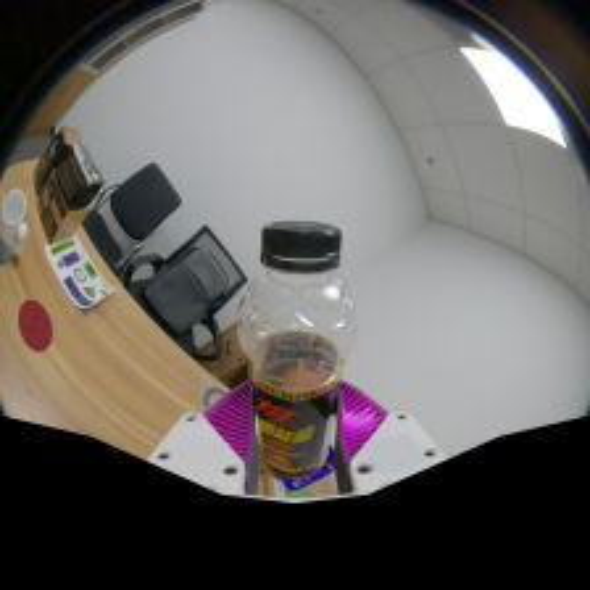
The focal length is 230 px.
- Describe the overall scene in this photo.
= A gripper with purple ribbed fingers holds a plastic bottle of dark liquid in an office-like room. A wooden table with several items on it curves along the left, with black chairs beside it. Behind them are plain pale walls and a paneled ceiling with a bright light.
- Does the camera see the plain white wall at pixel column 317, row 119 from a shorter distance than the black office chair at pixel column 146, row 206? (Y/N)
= N
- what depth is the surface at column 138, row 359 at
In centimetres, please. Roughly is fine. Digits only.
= 39
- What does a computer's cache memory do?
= It keeps frequently used data close to the processor so it can be reached faster.
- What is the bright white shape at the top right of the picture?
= It is a lit ceiling light panel.
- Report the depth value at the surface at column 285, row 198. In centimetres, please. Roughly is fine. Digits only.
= 157
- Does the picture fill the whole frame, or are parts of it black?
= Parts are black, mainly along the bottom and in the corners around the rounded view.
